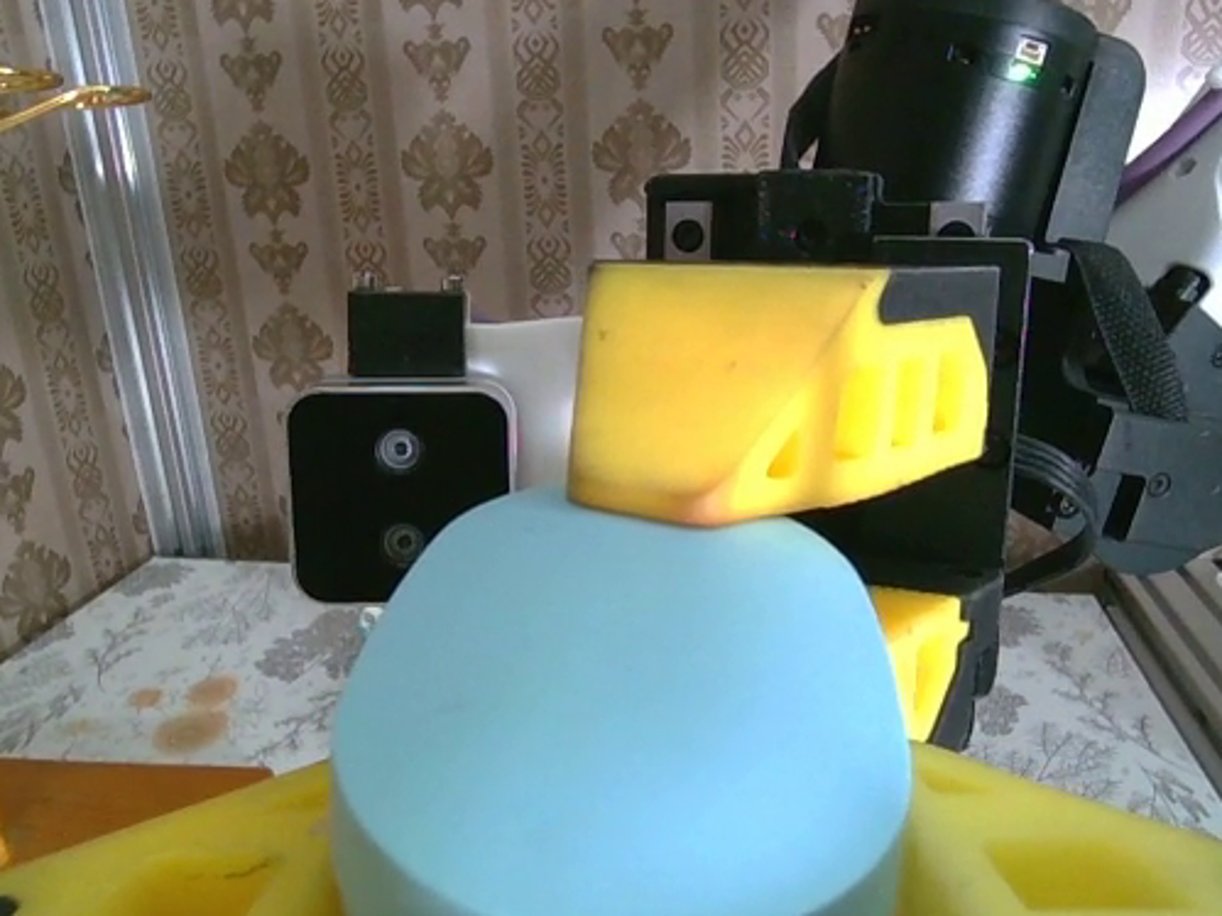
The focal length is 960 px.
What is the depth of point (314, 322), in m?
0.743
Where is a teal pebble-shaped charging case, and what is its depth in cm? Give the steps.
Position in the image: (620, 765)
Edge pixels: (334, 756), (909, 756)
Span in pixels = 909 - 334 = 575 px
Physical span ~ 3.8 cm
Distance from the camera = focal length * physical span / span in pixels = 960 * 3.8 / 575 = 6.3 cm
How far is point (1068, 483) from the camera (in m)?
0.194
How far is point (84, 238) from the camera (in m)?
0.712
